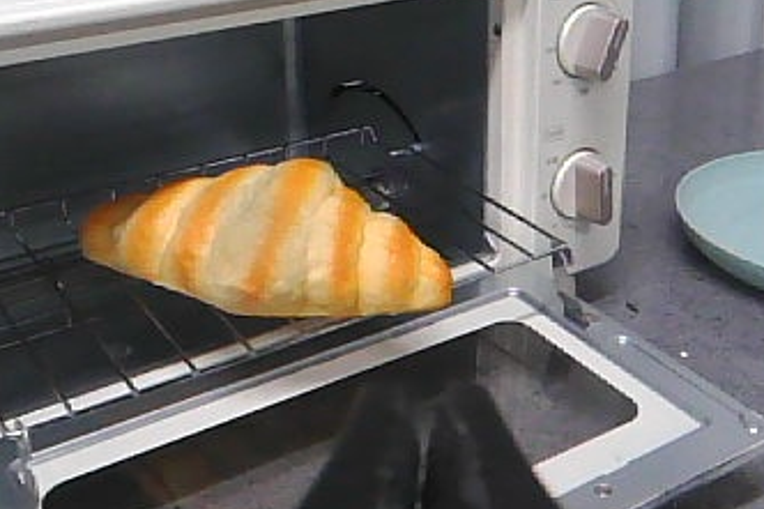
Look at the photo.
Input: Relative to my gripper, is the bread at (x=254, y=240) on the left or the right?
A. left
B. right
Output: A.
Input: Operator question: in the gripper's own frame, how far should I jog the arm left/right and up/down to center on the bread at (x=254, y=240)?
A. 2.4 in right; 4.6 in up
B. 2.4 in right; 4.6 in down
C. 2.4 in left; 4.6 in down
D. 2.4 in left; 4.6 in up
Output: C.
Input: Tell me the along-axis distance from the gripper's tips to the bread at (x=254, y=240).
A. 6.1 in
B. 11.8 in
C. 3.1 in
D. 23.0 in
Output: B.
